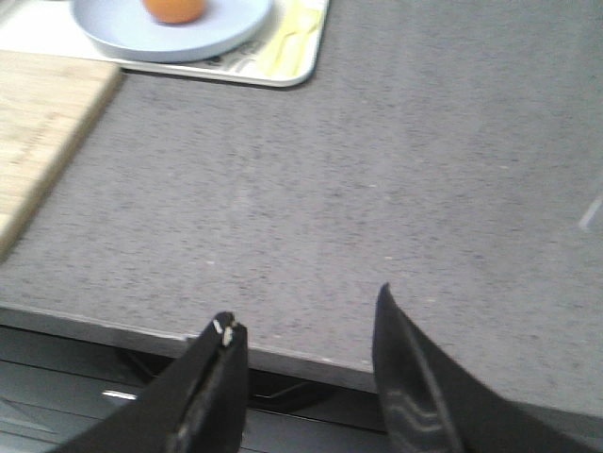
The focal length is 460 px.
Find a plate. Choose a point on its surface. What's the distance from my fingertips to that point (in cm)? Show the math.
Where the fingertips would meet: pixel (310, 343), depth ≈ 11.7 cm
Plate: pixel (122, 28), depth ≈ 54.9 cm
Forward = object depth - fingertip depth = 54.9 - 11.7 = 43.2 cm
Right of the fingertips ≈ -20.9 cm
Down from the fingertips ≈ -25.1 cm
Distance = √(forward² + right² + down²) = √(43.2² + (-20.9)² + (-25.1)²) = 54.2 cm
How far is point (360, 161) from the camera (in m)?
0.414
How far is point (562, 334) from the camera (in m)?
0.316
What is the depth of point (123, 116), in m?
0.453
